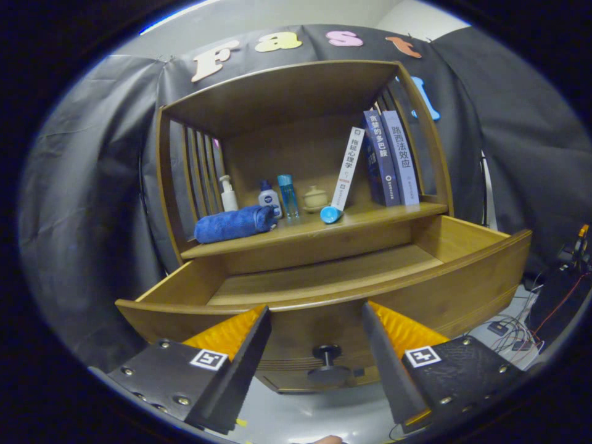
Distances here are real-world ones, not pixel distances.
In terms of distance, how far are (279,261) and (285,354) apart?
328mm

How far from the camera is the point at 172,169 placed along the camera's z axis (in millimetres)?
721

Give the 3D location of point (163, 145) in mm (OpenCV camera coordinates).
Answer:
(-296, -192, 340)

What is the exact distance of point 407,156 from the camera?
1.201ft

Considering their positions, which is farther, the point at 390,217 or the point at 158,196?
the point at 158,196

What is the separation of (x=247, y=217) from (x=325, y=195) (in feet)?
0.838

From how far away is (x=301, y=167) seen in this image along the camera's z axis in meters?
0.655

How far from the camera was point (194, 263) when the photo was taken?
0.369m

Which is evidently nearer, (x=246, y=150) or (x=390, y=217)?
(x=390, y=217)

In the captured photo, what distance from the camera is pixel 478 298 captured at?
12.7cm

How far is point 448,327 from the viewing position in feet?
0.440

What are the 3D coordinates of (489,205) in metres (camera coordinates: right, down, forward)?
(1.059, -0.125, 0.728)

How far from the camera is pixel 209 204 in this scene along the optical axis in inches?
21.00

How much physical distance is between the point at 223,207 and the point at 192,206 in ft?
0.501

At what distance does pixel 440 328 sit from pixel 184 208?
878 millimetres

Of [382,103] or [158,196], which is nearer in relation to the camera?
[382,103]

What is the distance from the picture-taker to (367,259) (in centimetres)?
42.0
